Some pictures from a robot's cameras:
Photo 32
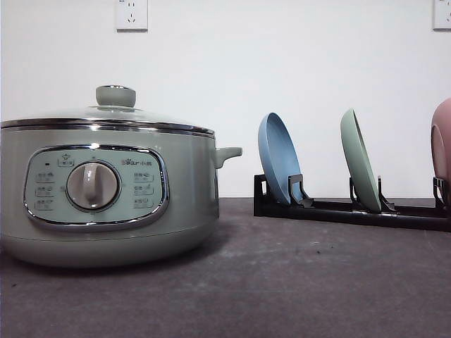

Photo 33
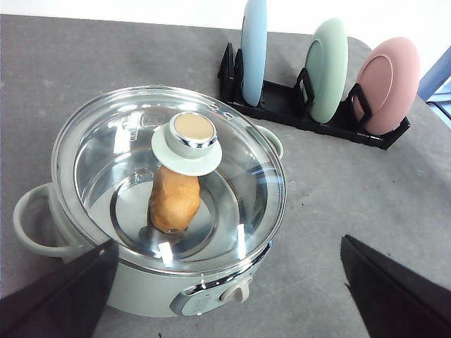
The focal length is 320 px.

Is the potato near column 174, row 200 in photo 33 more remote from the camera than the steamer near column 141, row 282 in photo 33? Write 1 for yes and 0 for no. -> 1
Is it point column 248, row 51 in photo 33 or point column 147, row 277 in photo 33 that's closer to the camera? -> Point column 147, row 277 in photo 33
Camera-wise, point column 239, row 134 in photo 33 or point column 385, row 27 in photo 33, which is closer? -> Point column 239, row 134 in photo 33
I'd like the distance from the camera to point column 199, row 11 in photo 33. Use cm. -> About 79 cm
